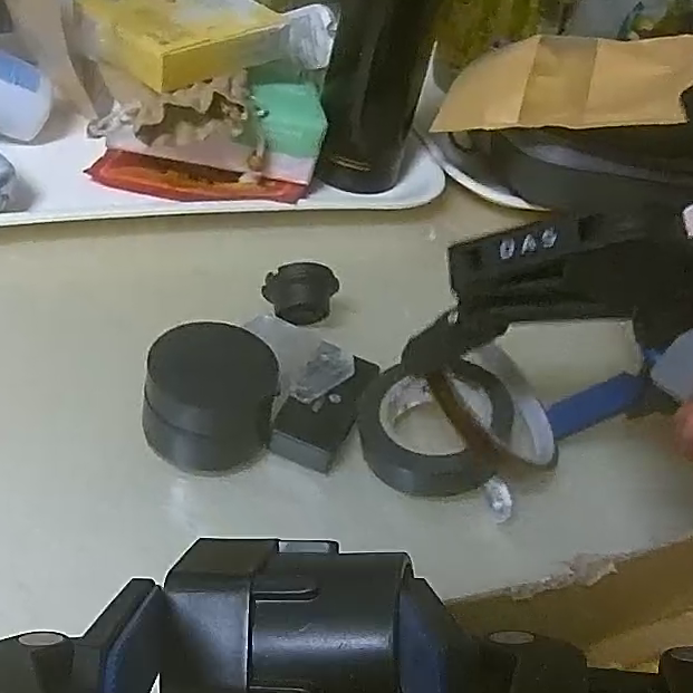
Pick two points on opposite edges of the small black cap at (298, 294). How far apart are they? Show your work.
True size ≈ 3.8 cm
Edges: (262, 294), (336, 294)
Size in the image = 336 - 262 = 74 px
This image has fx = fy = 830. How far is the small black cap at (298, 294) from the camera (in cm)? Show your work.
Distance from the camera = focal length × true size / size in the image = 830 × 3.8 / 74 = 42.6 cm
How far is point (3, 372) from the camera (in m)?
0.391
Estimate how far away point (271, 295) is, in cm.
43.2
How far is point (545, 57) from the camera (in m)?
0.511
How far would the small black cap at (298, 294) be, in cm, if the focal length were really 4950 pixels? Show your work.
Distance from the camera = focal length × true size / size in the image = 4950 × 3.8 / 74 = 254.2 cm
